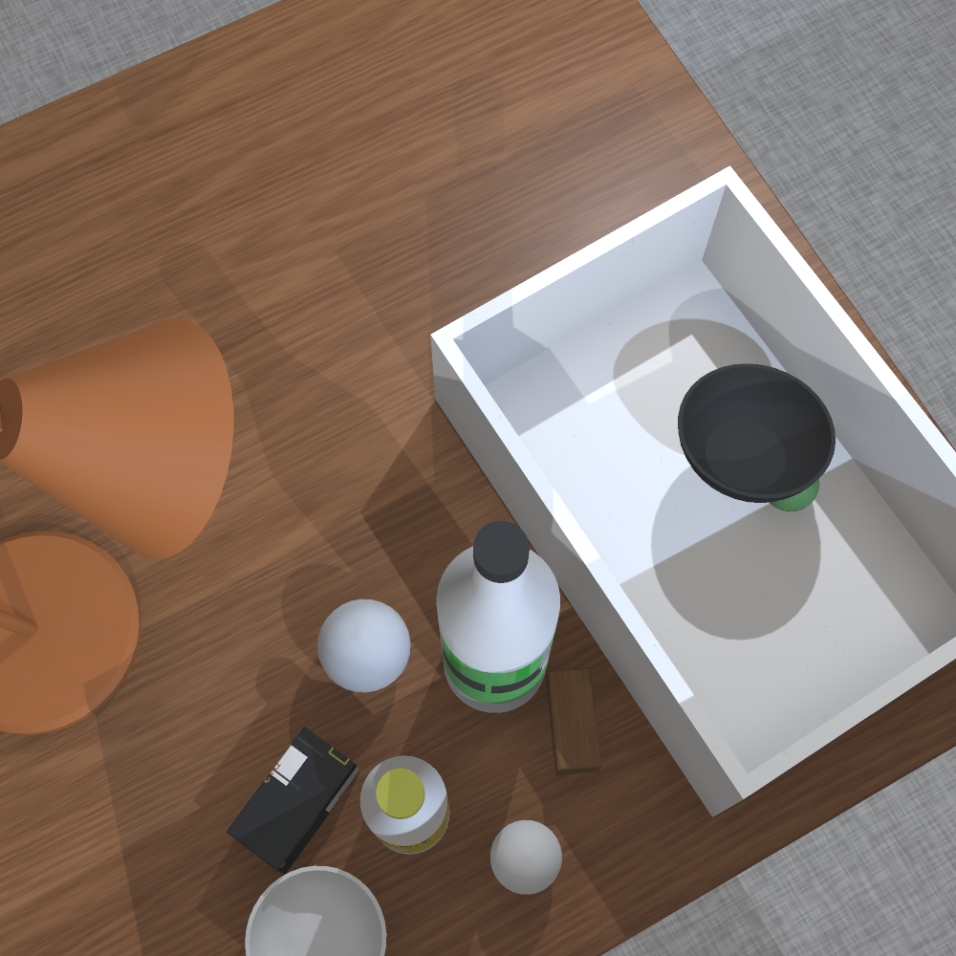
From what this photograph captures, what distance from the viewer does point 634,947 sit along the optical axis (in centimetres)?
182.7

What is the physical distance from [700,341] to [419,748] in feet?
1.28

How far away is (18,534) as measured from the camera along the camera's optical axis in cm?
102.8

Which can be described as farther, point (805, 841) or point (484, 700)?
point (805, 841)

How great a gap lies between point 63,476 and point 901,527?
647mm

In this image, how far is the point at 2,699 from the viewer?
982mm

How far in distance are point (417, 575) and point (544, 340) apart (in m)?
0.21

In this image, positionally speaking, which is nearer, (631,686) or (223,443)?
(223,443)

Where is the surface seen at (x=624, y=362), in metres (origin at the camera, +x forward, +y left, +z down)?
(1.086, -0.117, -0.092)

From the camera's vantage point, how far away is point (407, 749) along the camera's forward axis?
988 mm

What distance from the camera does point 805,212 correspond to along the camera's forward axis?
7.205 ft

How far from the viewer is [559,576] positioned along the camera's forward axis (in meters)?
1.01

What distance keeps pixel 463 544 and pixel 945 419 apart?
127.5cm

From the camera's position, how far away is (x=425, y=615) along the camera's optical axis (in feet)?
3.35

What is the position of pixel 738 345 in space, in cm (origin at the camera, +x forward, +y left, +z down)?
(109.1, -20.9, -10.6)

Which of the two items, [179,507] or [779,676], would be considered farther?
[779,676]

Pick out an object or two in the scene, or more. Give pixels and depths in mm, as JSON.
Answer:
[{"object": "bowl", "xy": [755, 432], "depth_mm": 1026}, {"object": "ball", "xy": [363, 645], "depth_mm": 946}]

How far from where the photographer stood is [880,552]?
1.03m
